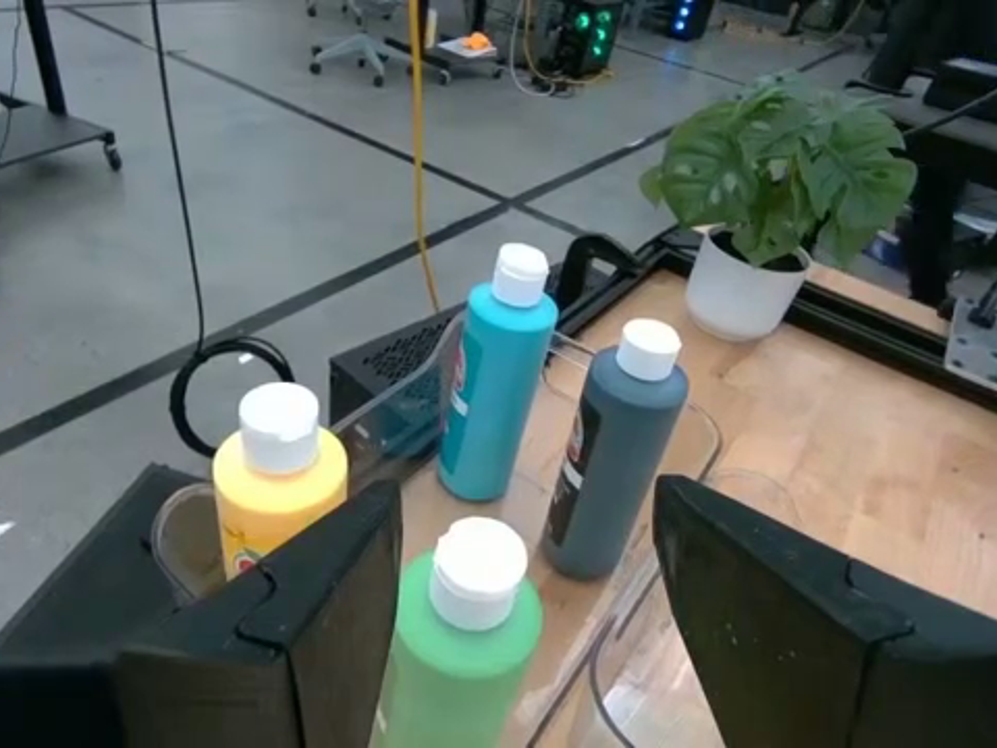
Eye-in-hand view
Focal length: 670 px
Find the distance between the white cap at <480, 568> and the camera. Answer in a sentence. The camera is separated from the white cap at <480, 568> by 196 mm.
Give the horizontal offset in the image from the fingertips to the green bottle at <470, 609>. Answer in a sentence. For the fingers to line up with the green bottle at <470, 609>, the hand should shift 7 mm left.
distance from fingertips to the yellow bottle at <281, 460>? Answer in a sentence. The gap from the gripper tips to the yellow bottle at <281, 460> is around 147 mm.
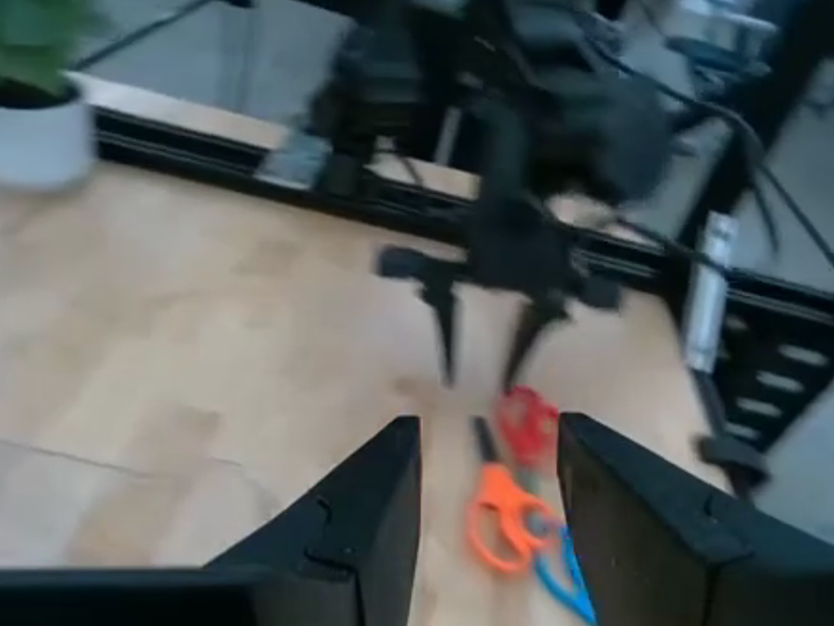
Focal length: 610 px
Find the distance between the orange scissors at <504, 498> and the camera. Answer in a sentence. The camera is separated from the orange scissors at <504, 498> by 400 mm.
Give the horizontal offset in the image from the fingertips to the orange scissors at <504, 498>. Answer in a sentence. For the fingers to line up with the orange scissors at <504, 498>, the hand should shift 39 mm right.
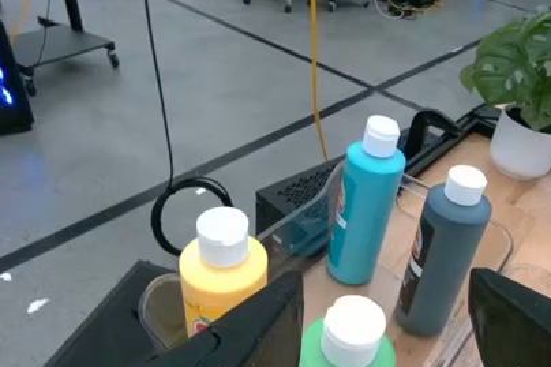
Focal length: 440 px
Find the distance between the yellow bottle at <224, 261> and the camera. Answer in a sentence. The camera is separated from the yellow bottle at <224, 261> by 233 mm.
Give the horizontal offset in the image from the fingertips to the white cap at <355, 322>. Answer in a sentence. For the fingers to line up with the white cap at <355, 322>, the hand should shift 4 mm left.
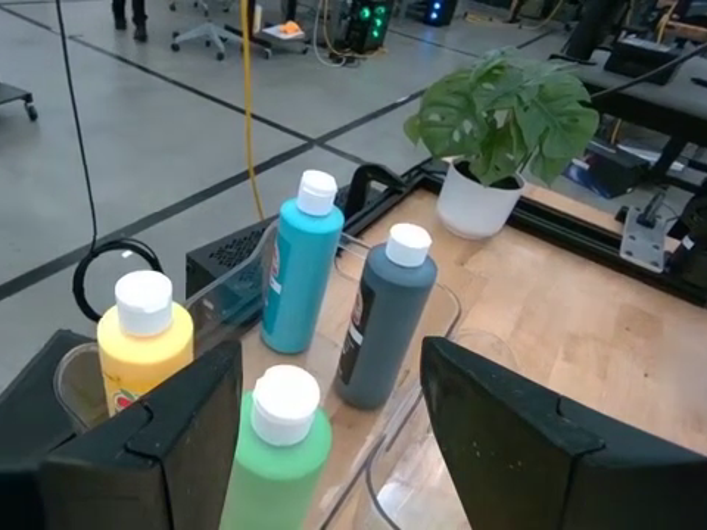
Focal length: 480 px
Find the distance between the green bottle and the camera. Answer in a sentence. The camera is separated from the green bottle by 199 mm.
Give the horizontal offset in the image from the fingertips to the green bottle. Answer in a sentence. For the fingers to line up with the green bottle, the hand should shift 10 mm left.
